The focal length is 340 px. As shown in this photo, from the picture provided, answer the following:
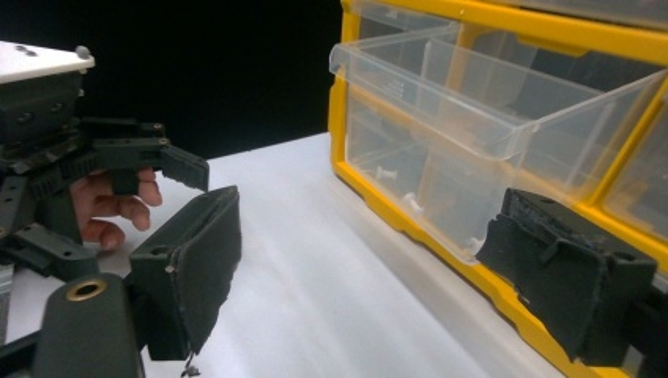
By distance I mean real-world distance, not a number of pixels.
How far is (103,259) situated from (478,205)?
0.318 m

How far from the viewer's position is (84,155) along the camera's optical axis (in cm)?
22.7

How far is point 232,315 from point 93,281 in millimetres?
227

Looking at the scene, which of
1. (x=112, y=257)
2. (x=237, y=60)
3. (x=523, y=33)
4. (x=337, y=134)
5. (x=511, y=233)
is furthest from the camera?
(x=237, y=60)

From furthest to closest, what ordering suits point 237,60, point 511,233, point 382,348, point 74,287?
point 237,60, point 382,348, point 511,233, point 74,287

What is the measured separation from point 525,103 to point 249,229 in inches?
10.43

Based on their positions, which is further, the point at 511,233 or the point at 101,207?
the point at 101,207

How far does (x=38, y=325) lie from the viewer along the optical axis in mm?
255

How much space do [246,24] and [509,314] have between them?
56.4cm

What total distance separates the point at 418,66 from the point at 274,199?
221 millimetres

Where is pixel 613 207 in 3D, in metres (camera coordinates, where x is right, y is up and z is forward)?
(0.163, -0.011, 0.197)

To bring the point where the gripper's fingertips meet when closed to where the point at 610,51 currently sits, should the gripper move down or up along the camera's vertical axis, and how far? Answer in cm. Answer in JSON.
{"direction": "up", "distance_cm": 7.7}

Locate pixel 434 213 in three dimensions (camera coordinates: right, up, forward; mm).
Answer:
(54, -13, 182)

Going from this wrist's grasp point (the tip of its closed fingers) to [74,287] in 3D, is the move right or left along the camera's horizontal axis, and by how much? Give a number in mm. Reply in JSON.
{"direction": "left", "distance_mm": 54}

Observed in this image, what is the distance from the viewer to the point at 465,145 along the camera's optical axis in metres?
0.133

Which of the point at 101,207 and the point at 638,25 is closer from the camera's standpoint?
the point at 638,25

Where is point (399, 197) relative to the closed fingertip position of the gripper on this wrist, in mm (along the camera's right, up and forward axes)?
(30, 1, 91)

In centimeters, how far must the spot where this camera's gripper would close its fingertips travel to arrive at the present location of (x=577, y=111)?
9.9

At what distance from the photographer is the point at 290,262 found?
1.037ft

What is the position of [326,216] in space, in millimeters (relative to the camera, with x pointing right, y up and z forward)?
(-7, -30, 370)

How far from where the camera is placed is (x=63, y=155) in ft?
0.706

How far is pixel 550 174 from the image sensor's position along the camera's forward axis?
0.156m

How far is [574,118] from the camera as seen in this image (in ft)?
0.452

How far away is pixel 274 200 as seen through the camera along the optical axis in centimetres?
38.8

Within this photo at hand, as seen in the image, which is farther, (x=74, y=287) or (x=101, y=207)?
(x=101, y=207)

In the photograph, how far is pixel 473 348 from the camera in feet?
0.837

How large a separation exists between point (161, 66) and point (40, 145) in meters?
0.385
